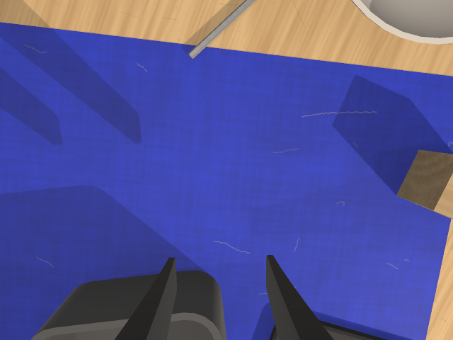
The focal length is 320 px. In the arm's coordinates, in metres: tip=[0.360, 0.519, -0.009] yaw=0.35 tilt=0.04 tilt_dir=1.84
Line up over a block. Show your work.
Block: pixel (430, 182)
Spot straight below the gripper: (220, 233)
Offset right in the picture: about 0.116 m
Offset up in the picture: about 0.035 m
Picture right, in the arm's axes = (cos(yaw), sin(yaw)) = (cos(0.35), sin(0.35)) = (0.939, 0.343)
Picture up, in the arm's axes = (-sin(yaw), cos(yaw)) = (-0.343, 0.939)
Move = offset right * picture right + offset up * picture up = 0.116 * (0.939, 0.343) + 0.035 * (-0.343, 0.939) = (0.097, 0.073) m
Goal = tip + move = (0.360, 0.519) + (0.097, 0.073) = (0.457, 0.592) m
Distance to move = sqrt(0.097^2 + 0.073^2) = 0.121 m
Lined up to begin with (within 0.02 m)? 0.121 >= 0.02, so no
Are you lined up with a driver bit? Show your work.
Driver bit: pixel (220, 27)
Spot straight below the gripper: (220, 233)
Offset right in the picture: about 0.001 m
Offset up in the picture: about 0.122 m
Picture right, in the arm's axes = (cos(yaw), sin(yaw)) = (cos(0.35), sin(0.35)) = (0.939, 0.343)
Picture up, in the arm's axes = (-sin(yaw), cos(yaw)) = (-0.343, 0.939)
Move = offset right * picture right + offset up * picture up = 0.001 * (0.939, 0.343) + 0.122 * (-0.343, 0.939) = (-0.041, 0.115) m
Goal = tip + move = (0.360, 0.519) + (-0.041, 0.115) = (0.319, 0.634) m
Distance to move = sqrt((-0.041)^2 + 0.115^2) = 0.122 m
Lined up (within 0.02 m)? 0.122 >= 0.02, so no
